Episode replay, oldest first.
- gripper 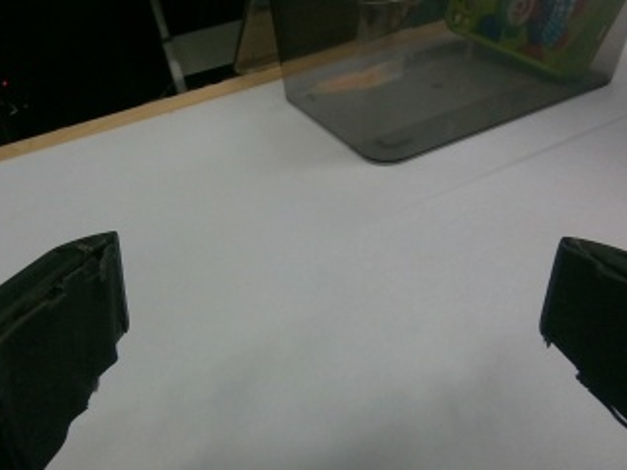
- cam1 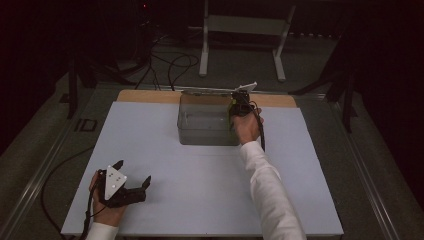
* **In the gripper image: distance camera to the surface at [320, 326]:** 0.189m.
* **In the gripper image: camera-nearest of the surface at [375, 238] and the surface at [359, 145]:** The surface at [375, 238].
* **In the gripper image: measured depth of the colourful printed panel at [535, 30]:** 0.276m.
